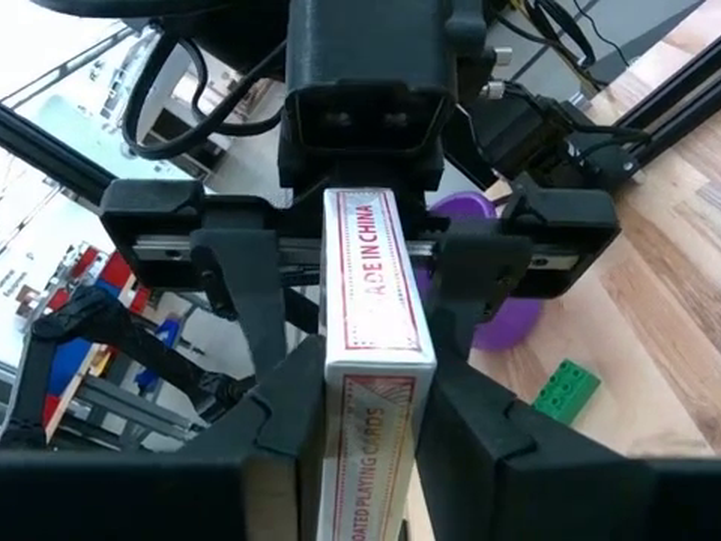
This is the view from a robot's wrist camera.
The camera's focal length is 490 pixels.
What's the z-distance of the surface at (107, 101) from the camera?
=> 4220 mm
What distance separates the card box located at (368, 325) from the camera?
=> 90 mm
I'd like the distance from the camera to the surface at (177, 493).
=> 35 mm
